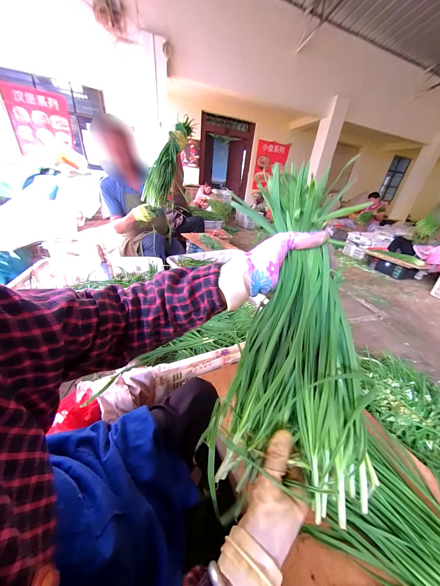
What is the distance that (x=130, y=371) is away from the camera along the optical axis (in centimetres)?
53.3

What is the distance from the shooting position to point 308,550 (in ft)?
1.197

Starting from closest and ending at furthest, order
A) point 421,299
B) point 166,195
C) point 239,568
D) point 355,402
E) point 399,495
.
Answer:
point 239,568 → point 355,402 → point 399,495 → point 166,195 → point 421,299

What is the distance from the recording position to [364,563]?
0.353 m

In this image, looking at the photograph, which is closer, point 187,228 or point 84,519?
point 84,519

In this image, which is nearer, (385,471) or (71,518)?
(71,518)

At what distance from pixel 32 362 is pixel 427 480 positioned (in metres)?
0.831

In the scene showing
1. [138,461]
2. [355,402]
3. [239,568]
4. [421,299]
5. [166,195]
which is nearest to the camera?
[239,568]

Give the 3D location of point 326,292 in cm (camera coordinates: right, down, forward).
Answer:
(13.2, 0.0, 24.0)

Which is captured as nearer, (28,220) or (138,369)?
(138,369)

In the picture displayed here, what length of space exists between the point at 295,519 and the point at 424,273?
2796 millimetres

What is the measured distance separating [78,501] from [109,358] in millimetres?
186

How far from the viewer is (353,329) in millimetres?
1338

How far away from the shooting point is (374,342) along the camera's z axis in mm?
1244

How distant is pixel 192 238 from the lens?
1.820 metres

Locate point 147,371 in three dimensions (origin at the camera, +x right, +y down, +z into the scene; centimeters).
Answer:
(-19.9, 21.6, 53.4)

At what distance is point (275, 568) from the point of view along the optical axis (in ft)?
0.584

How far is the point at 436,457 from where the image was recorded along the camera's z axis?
56.0cm

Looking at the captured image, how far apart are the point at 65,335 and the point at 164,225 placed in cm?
115.9

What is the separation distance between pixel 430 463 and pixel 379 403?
0.540 feet

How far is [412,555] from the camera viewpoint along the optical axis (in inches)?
13.63

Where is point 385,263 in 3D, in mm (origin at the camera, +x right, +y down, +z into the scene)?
(1804, -321, 2119)

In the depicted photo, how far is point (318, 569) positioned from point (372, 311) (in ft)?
5.220
